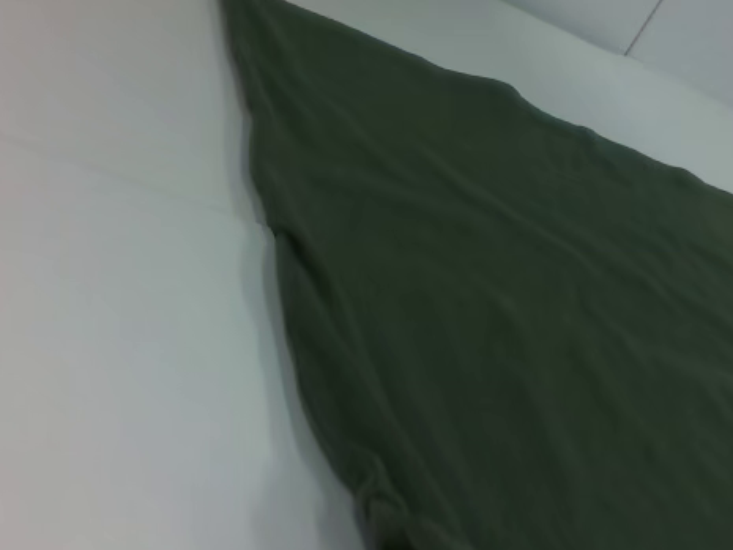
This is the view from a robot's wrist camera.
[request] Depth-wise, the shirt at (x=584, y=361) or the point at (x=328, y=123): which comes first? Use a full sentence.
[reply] Out of the shirt at (x=584, y=361) and the point at (x=328, y=123), closest to the camera is the shirt at (x=584, y=361).
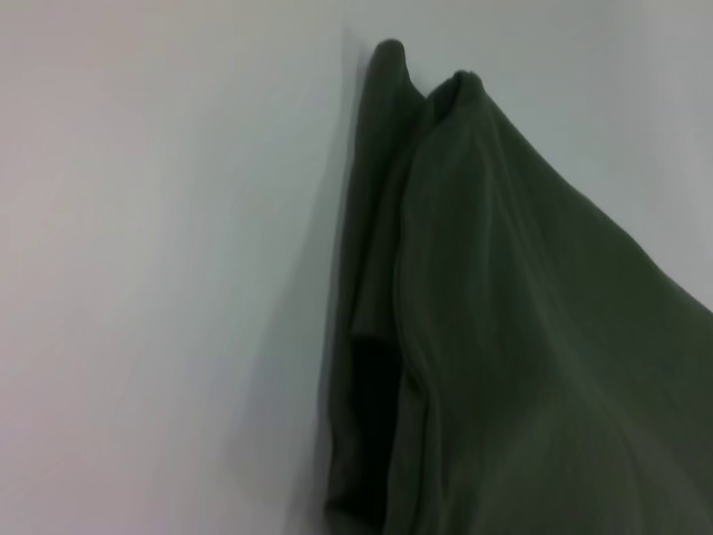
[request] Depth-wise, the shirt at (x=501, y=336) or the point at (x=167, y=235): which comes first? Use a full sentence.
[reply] Out of the shirt at (x=501, y=336) and the point at (x=167, y=235), closest to the camera is the point at (x=167, y=235).
